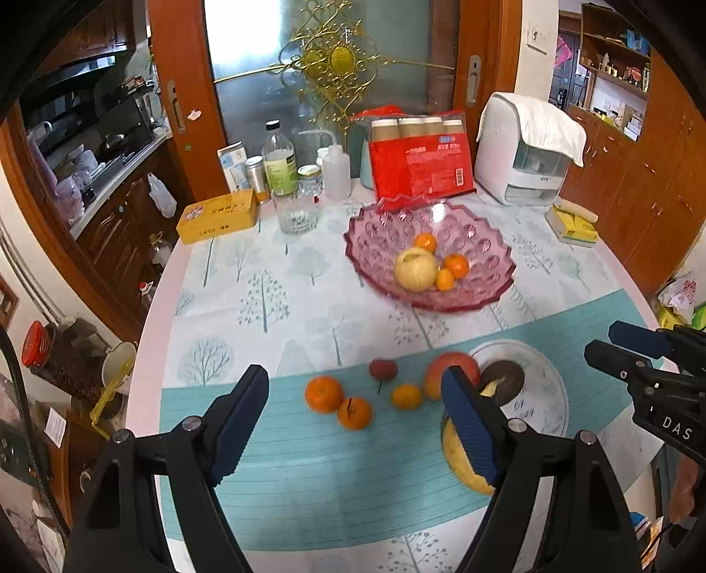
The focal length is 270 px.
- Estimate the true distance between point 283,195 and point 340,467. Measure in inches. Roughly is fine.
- 22 in
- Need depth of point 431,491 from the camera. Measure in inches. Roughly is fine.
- The depth is 10 in.
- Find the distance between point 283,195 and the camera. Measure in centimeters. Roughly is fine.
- Roughly 58 cm from the viewpoint.
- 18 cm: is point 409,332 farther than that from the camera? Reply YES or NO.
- YES
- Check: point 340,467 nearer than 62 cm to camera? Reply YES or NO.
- YES
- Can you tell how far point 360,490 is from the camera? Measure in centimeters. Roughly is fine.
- Maybe 25 cm.
